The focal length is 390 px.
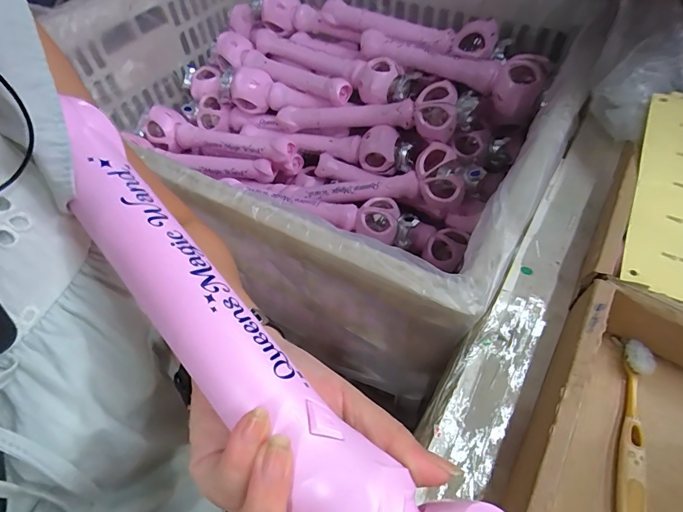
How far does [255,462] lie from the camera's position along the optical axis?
0.471 ft

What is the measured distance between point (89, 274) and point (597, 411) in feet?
1.088

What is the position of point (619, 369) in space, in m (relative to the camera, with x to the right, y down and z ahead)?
(0.206, 0.084, 0.292)

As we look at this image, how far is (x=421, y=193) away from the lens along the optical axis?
0.685 meters

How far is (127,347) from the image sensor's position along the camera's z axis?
218 mm

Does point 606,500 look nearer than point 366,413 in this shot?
No

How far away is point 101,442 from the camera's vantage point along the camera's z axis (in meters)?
0.203

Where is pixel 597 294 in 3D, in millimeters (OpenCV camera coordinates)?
(176, 26, 271)

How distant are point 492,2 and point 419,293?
1.983ft

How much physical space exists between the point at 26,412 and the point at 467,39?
2.485 ft

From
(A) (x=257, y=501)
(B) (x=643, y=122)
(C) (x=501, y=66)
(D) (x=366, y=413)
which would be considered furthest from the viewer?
(C) (x=501, y=66)

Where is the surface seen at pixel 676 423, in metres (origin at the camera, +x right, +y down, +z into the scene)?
(0.231, 0.116, 0.272)

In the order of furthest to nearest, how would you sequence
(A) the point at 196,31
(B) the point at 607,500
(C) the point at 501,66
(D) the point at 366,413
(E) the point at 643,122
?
(A) the point at 196,31 > (C) the point at 501,66 > (E) the point at 643,122 > (B) the point at 607,500 > (D) the point at 366,413

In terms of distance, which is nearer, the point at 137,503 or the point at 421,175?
the point at 137,503

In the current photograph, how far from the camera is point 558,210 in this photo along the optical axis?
392mm

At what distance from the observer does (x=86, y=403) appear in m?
0.194

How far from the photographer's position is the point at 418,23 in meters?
0.710

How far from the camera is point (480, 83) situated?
0.639 meters

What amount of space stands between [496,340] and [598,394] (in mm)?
74

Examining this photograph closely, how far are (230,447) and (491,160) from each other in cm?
67.3

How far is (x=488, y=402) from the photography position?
290 millimetres

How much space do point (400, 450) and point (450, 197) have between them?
543 mm

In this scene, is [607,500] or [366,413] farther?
[607,500]
